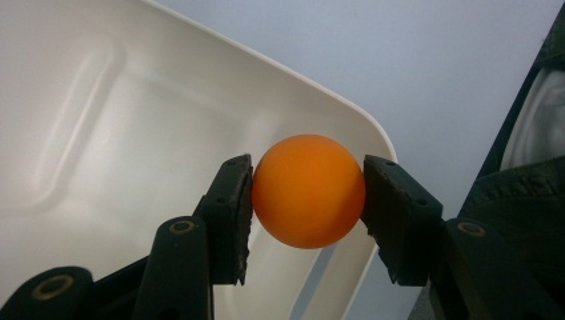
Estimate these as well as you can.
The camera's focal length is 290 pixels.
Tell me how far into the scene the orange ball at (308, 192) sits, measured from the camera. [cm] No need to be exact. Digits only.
8

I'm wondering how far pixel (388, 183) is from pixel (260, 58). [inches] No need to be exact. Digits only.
3

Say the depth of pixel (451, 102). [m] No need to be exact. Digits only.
0.27

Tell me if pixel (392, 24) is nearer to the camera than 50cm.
Yes.

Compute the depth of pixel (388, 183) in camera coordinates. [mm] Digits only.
81

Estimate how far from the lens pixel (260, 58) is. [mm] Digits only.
118

